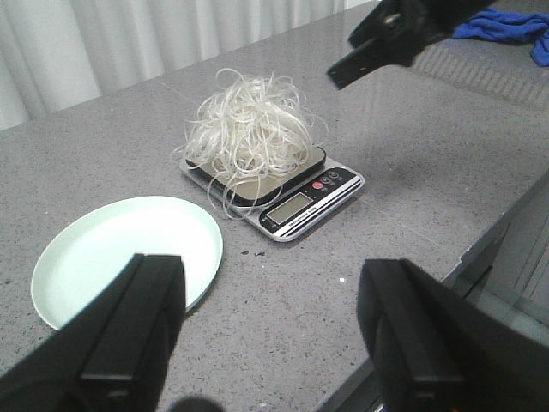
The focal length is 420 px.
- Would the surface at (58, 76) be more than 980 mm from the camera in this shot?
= no
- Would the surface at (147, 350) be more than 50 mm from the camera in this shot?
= yes
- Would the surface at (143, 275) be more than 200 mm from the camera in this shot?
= no
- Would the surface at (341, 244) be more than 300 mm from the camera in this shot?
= yes
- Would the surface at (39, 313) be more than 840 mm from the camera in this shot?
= no
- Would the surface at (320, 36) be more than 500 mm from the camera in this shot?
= yes
